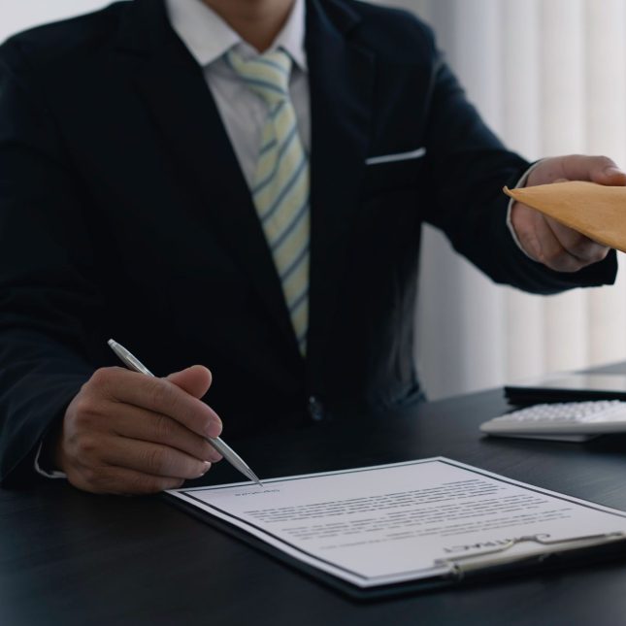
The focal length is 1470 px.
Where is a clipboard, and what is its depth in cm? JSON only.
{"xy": [419, 541], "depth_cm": 88.9}
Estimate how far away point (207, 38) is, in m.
1.640
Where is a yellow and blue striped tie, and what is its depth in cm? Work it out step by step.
Position in the image: (282, 180)
Edge pixels: (264, 54), (303, 353)
Size in pixels = √((303 − 264)² + (353 − 54)²) = 302 px
True size ≈ 33.6 cm
Distance from the camera = focal length × true size ÷ size in pixels = 1470 × 33.6 ÷ 302 = 163.5 cm
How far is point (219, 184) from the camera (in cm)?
157.4
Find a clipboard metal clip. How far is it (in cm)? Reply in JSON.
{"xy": [539, 555], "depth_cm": 85.1}
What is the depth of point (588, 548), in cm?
86.4
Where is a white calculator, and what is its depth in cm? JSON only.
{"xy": [585, 418], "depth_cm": 120.2}
